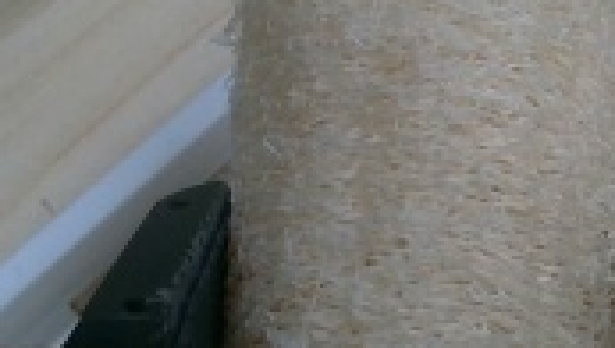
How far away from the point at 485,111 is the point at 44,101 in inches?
4.39

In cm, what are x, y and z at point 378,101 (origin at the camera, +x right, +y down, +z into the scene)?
(0.7, -0.7, 7.4)

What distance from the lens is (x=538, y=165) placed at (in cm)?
7.3

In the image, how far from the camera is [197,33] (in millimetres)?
163

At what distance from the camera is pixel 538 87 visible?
75mm

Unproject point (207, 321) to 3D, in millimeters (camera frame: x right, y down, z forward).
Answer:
(-10, 15, 77)

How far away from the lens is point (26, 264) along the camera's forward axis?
129 millimetres

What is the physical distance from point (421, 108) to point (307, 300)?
2.1 cm

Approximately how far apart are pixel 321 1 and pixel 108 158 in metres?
0.086

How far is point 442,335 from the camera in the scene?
0.219ft

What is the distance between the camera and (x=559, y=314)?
0.070 m

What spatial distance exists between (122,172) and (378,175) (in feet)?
0.239

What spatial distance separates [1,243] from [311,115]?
0.093m

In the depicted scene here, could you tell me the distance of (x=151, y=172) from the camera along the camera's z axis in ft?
0.439

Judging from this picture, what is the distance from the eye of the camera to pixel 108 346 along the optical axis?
0.221 feet

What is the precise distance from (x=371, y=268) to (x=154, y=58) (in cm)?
10.4

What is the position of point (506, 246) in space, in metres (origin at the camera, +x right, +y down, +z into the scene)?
(0.018, 0.007, 0.070)

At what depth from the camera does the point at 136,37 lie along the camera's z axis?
16.4 cm
